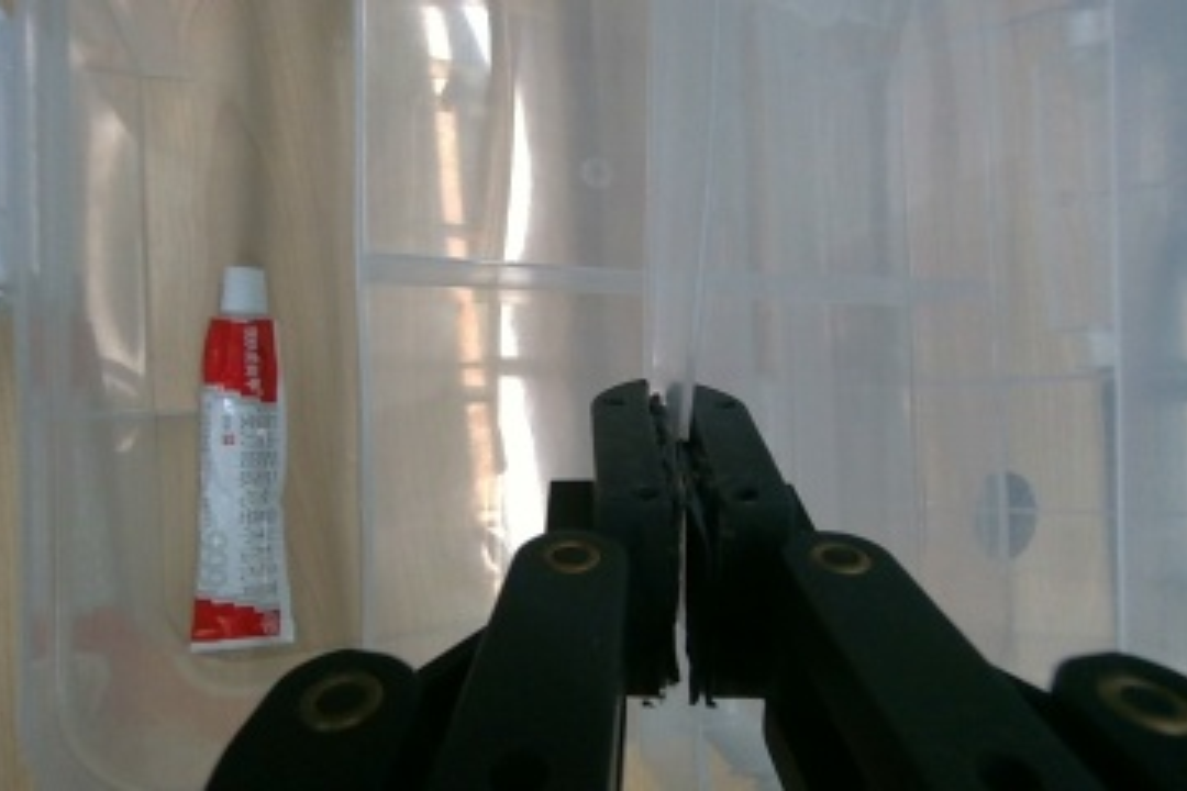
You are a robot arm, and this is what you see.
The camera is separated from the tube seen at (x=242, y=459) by 25 cm.
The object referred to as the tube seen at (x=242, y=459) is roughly 14 cm long.
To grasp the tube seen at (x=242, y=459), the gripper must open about 3 cm.
